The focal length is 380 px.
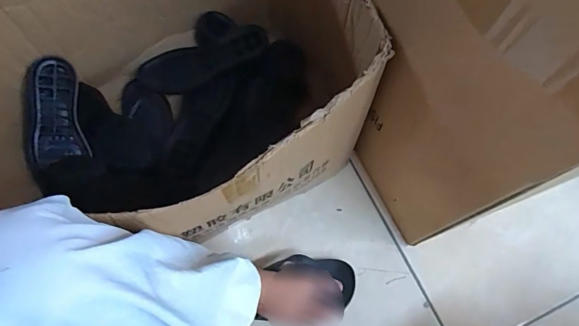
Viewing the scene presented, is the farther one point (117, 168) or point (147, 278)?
point (117, 168)

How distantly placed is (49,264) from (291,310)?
0.450 metres

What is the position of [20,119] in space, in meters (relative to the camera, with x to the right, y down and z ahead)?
(-0.444, -0.072, 0.613)

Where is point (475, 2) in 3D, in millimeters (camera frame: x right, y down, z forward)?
(151, -131, 320)

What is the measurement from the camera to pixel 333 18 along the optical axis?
716 mm

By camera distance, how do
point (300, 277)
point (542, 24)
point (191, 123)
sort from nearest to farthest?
point (542, 24) → point (300, 277) → point (191, 123)

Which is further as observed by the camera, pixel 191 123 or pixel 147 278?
pixel 191 123

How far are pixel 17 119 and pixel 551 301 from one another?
3.112 feet

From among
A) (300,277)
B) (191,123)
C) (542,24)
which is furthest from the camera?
(191,123)

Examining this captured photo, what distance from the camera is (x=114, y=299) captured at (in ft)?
0.831

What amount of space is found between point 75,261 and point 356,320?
53.5 cm

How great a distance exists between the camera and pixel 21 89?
61.1 centimetres

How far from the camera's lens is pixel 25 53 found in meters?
0.595

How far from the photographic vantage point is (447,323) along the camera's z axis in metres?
0.659

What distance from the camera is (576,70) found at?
0.948ft

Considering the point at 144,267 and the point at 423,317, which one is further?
the point at 423,317

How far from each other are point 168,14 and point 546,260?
2.694ft

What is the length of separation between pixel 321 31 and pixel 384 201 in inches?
13.57

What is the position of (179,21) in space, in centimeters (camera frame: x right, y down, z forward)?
(-21.4, -27.2, 73.1)

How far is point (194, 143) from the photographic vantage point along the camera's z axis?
0.663 m

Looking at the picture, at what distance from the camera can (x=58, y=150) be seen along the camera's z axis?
0.630 metres

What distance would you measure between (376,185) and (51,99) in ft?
1.911

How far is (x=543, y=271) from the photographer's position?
2.303 feet
